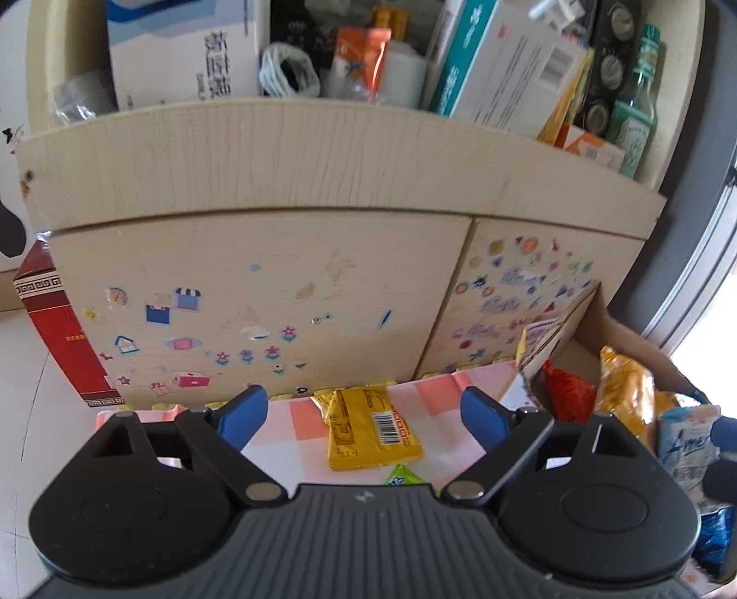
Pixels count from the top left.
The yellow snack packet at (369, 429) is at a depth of 0.231m.
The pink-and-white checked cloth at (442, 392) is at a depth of 0.291m.
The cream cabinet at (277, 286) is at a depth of 0.202m.
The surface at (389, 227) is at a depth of 0.196m.
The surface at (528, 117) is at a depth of 0.176m.
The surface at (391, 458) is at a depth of 0.219m.
